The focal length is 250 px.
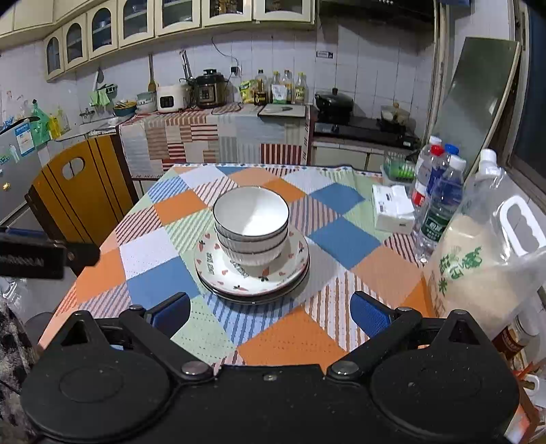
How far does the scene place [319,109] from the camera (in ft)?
5.144

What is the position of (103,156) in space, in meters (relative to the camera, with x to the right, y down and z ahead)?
(-0.574, -0.282, 0.724)

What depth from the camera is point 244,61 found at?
1557mm

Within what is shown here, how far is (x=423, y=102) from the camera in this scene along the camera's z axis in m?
1.409

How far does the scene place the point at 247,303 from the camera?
394mm

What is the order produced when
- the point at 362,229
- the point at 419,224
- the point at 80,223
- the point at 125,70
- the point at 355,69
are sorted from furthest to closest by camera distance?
the point at 125,70 > the point at 355,69 > the point at 80,223 > the point at 362,229 > the point at 419,224

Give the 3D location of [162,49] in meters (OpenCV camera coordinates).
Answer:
(-0.854, -1.519, 1.503)

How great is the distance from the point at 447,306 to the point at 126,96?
253.5 cm

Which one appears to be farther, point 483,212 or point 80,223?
point 80,223

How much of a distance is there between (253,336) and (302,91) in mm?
1762

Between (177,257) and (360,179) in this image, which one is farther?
(360,179)

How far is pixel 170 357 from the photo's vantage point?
60 mm

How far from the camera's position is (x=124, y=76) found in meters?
1.650

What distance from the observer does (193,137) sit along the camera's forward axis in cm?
154.7

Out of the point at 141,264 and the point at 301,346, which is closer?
the point at 301,346

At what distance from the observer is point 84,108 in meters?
1.823

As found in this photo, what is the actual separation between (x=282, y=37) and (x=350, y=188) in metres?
1.459

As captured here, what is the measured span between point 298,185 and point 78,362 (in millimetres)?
733

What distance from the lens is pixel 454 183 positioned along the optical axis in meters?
0.377

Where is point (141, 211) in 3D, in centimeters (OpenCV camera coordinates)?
(-35.9, -7.5, 65.7)

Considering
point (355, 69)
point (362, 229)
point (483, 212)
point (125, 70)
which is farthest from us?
point (125, 70)

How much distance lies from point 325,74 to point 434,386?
1966 mm

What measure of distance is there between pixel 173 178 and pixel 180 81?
1.392 metres
